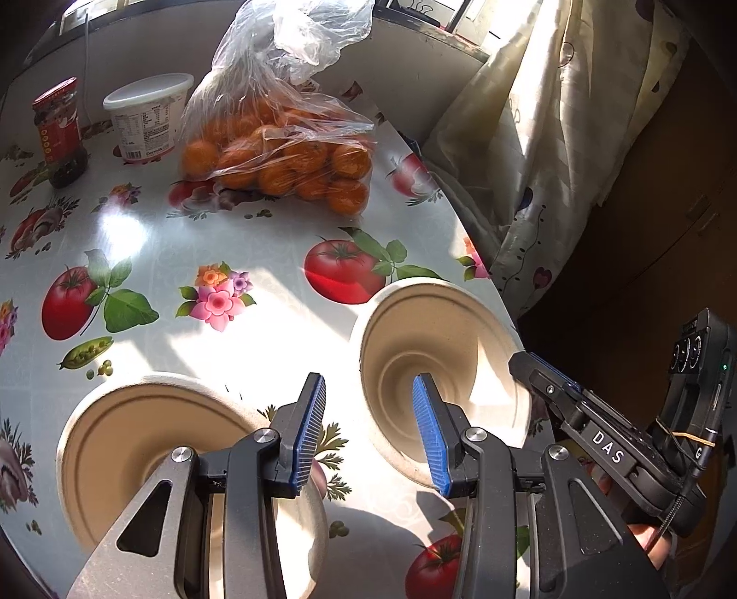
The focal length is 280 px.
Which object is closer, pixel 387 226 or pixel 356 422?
pixel 356 422

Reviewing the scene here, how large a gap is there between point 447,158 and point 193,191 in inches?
18.67

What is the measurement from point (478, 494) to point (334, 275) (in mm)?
192

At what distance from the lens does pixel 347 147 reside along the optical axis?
22.6 cm

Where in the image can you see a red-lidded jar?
[60, 134]

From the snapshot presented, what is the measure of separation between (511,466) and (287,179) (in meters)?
0.261

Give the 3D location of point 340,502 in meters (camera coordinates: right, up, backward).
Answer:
(-0.016, -0.116, -0.141)

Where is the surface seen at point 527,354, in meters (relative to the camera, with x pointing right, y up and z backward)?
(0.110, -0.031, -0.169)

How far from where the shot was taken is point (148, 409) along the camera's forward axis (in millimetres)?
95

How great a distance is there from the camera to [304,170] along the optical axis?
0.228 meters

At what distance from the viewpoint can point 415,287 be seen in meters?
0.177

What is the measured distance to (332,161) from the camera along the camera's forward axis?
0.231 metres

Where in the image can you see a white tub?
(148,115)

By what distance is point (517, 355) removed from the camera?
0.174 meters

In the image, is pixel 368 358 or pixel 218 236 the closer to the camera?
pixel 368 358

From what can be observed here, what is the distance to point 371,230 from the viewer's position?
267 mm

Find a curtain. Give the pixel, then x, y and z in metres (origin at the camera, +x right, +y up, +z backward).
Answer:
[530,138], at (0.250, 0.260, -0.320)

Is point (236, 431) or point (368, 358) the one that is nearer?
point (236, 431)

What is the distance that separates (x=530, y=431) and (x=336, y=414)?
17.2cm

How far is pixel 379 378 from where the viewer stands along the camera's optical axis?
184 millimetres
